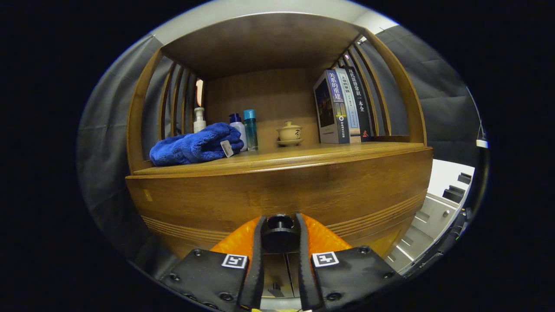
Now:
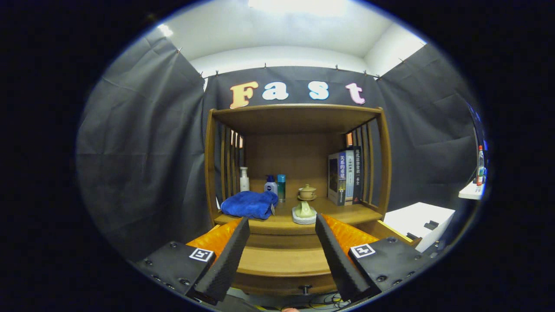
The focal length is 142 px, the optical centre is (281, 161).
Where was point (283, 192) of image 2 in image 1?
[254, 135]
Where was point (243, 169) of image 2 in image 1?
[197, 110]
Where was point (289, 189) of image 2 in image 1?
[264, 134]
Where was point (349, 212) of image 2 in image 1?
[364, 144]
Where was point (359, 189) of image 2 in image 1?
[366, 119]
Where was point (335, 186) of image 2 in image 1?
[330, 116]
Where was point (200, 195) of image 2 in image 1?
hidden
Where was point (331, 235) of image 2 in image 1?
on the gripper
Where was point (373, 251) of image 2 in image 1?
on the gripper
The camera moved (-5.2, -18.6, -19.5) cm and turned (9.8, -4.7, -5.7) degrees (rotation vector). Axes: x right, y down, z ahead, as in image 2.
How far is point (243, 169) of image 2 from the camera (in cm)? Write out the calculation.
Same point in image 1: (197, 110)
Lens distortion: too large to triangulate
Depth ≈ 62.9 cm
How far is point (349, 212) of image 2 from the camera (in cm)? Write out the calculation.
Same point in image 1: (364, 144)
Lens distortion: too large to triangulate
Depth ≈ 43.2 cm
